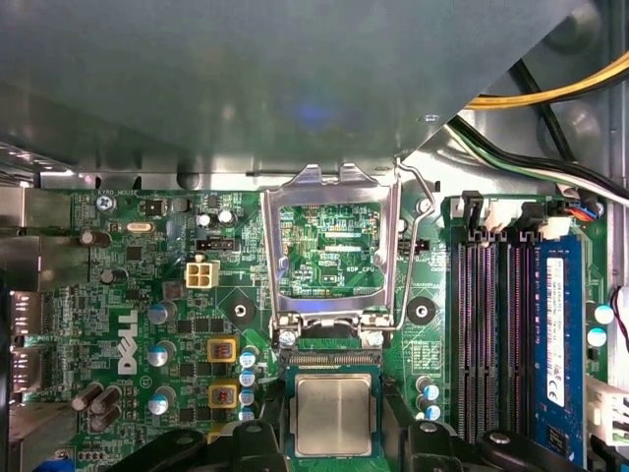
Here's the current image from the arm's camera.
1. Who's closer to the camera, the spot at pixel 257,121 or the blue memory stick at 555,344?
The spot at pixel 257,121, it seems.
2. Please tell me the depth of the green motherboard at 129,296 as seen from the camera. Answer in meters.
Roughly 0.159 m from the viewpoint.
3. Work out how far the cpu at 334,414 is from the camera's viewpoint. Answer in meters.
I'd estimate 0.151 m.
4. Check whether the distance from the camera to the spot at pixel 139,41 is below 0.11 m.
yes
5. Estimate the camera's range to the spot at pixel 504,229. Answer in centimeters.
Depth: 15.3 cm.
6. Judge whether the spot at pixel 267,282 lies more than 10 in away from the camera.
no
